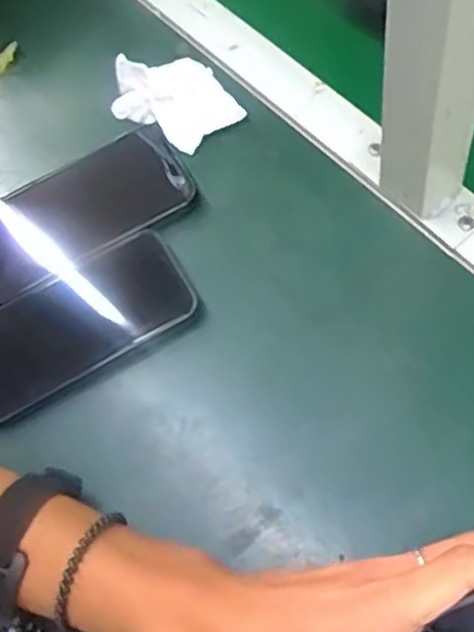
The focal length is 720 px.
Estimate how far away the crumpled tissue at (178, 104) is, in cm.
50.4
